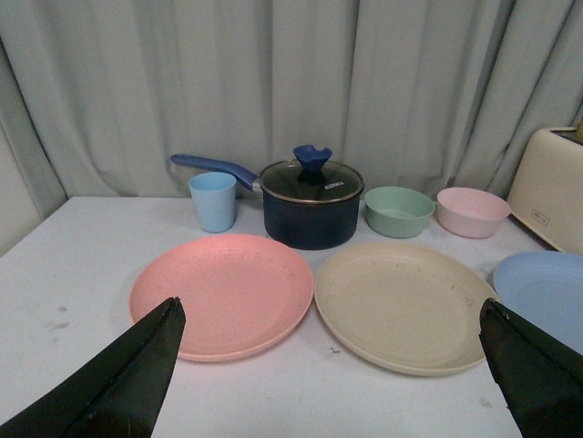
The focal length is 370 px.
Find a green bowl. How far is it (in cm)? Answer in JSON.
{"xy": [389, 204], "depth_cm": 68.1}
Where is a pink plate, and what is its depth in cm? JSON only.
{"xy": [243, 286], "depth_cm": 49.3}
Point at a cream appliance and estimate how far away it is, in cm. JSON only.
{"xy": [545, 200], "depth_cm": 59.3}
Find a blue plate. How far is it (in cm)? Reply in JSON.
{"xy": [539, 285], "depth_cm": 51.0}
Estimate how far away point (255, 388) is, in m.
0.369
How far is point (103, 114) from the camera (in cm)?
60.8
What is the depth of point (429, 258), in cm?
52.5
